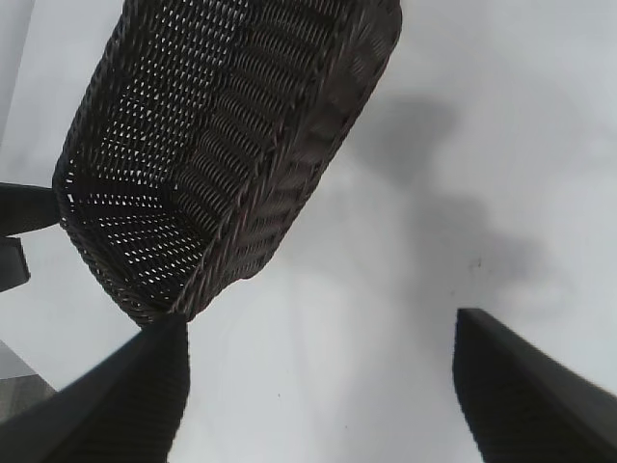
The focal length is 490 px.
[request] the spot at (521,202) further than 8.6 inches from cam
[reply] yes
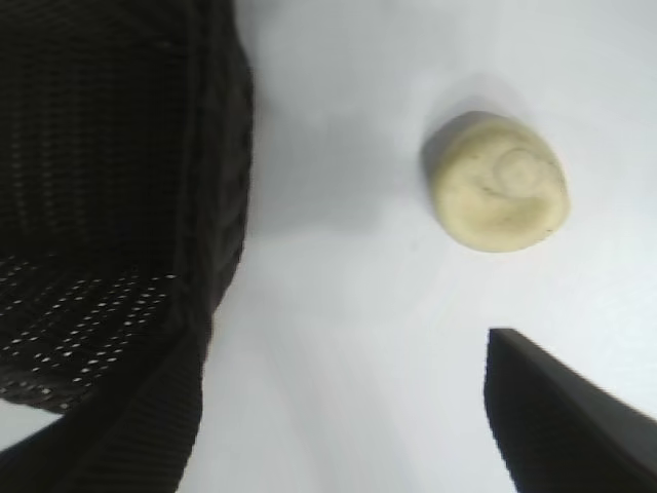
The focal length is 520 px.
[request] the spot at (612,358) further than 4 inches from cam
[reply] yes
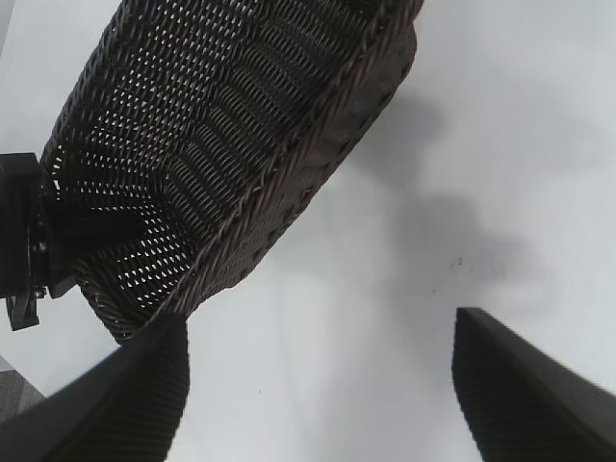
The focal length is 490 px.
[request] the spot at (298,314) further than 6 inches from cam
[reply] yes
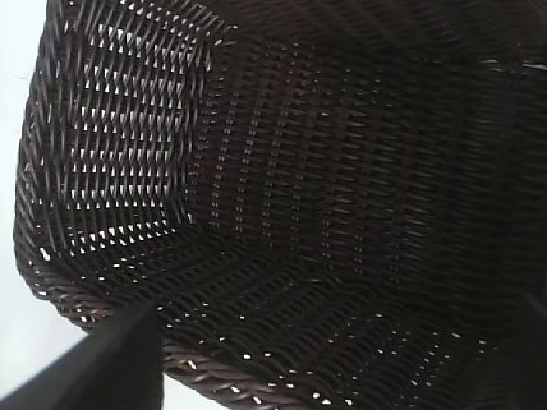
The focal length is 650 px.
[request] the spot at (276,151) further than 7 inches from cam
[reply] yes
